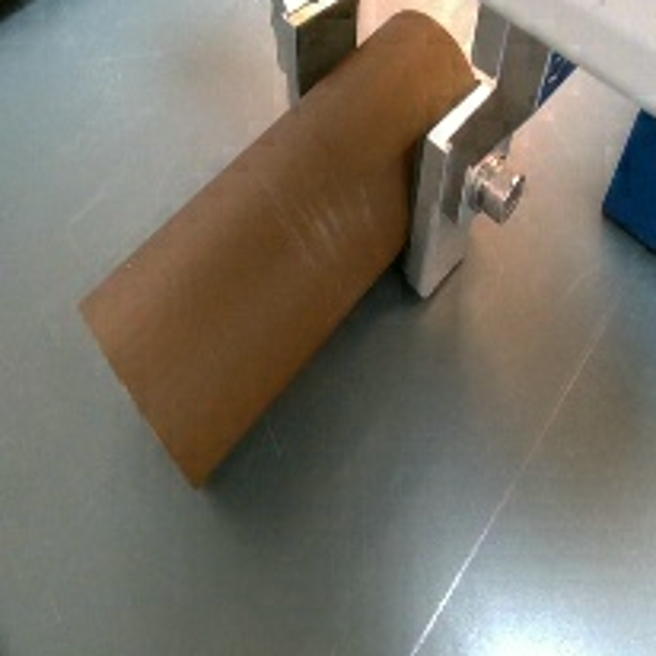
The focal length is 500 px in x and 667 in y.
Q1. How far does pixel (495, 498) lie from the point of view of this shot? A rough figure will do.
A1. 117 millimeters

Q2. Taking depth into account, what's the distance between pixel (485, 183) and pixel (441, 581)? A rough figure will do.
A2. 71 millimeters

Q3. depth of pixel (568, 406)
A rough figure will do.
A3. 124 millimeters

Q4. Identify whichever of pixel (511, 310) and pixel (441, 581) lies farther from the camera.
A4. pixel (511, 310)

Q5. What distance is pixel (437, 97) from the camera at? A rough figure will do.
A5. 133 millimeters

Q6. Report the depth value at pixel (530, 332). A rough figure will do.
A6. 133 millimeters

Q7. Pixel (485, 183) — depth? A rough figure will do.
A7. 121 millimeters

Q8. what's the real distance pixel (530, 332) to pixel (511, 310)
A rough figure will do.
A8. 7 millimeters

